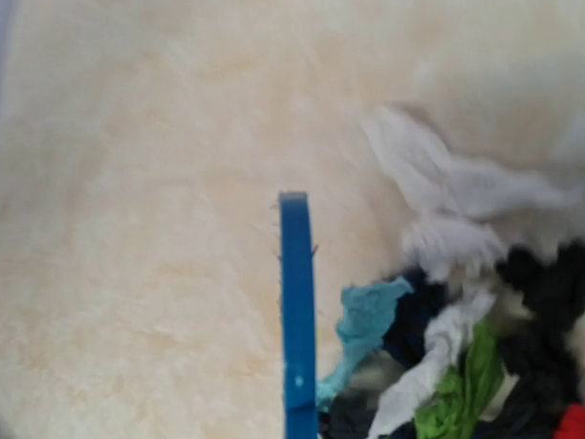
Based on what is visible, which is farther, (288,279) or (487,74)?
(487,74)

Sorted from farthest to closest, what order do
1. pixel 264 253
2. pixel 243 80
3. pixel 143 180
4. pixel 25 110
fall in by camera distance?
pixel 25 110 → pixel 143 180 → pixel 243 80 → pixel 264 253

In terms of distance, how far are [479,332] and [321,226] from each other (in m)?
0.108

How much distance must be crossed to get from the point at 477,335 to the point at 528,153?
84 mm

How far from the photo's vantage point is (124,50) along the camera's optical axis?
42.4 cm

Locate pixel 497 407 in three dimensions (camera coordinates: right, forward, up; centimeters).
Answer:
(9.2, 20.0, -8.4)

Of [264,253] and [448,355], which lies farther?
[264,253]

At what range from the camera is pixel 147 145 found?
38.0cm

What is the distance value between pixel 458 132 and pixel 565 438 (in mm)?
143

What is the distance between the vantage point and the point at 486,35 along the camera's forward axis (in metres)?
0.221

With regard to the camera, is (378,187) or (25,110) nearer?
(378,187)

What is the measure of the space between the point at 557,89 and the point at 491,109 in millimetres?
32

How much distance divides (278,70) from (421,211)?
0.134 m

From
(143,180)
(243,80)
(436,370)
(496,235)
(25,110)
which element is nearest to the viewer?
(436,370)

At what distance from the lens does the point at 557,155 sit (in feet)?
0.644

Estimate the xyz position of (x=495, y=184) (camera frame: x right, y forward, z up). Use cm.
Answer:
(9.3, 21.3, 1.6)

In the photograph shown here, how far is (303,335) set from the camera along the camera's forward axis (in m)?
0.105

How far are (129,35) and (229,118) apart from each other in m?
0.178

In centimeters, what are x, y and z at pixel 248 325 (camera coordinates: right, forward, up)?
(-2.7, 29.4, -6.5)

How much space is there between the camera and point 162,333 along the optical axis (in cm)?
34.3

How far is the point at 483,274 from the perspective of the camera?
21.2cm

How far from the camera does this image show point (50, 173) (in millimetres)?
492

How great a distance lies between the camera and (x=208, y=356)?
1.021 feet
